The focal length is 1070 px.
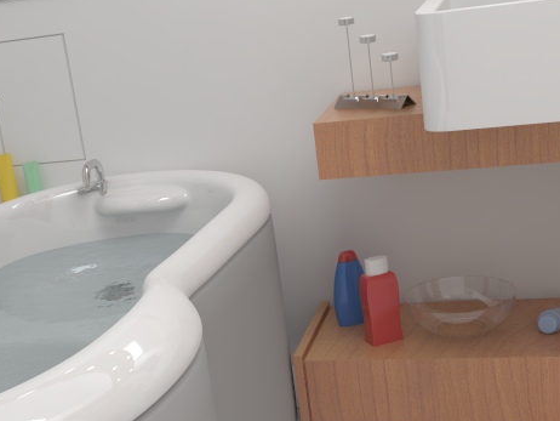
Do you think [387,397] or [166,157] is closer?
[387,397]

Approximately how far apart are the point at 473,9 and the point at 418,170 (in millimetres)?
407

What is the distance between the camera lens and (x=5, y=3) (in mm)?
2747

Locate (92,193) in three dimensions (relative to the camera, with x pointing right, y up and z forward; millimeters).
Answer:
(-472, 44, 2687)

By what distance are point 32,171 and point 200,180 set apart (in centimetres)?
52

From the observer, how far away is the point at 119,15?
2.69 m

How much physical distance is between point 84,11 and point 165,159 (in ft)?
1.40

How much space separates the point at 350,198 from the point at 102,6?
78 centimetres

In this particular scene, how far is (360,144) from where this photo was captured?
2.28 metres

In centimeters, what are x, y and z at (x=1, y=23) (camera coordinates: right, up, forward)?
(-72, 49, 276)

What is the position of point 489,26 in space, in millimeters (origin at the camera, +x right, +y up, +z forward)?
(367, 325, 1977)

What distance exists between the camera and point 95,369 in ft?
4.16

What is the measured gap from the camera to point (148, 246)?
2.56m

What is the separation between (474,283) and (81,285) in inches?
36.8

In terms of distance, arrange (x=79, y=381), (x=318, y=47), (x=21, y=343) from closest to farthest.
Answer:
1. (x=79, y=381)
2. (x=21, y=343)
3. (x=318, y=47)

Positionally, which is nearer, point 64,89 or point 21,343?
point 21,343

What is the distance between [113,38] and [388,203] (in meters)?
0.80

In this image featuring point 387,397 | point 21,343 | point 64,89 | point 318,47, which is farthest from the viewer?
point 64,89

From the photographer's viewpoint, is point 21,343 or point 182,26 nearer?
point 21,343

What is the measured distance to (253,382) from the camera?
7.24 ft

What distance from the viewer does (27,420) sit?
3.83 ft

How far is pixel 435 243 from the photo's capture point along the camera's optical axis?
2.68 m

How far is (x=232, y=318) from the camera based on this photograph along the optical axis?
2.10 m
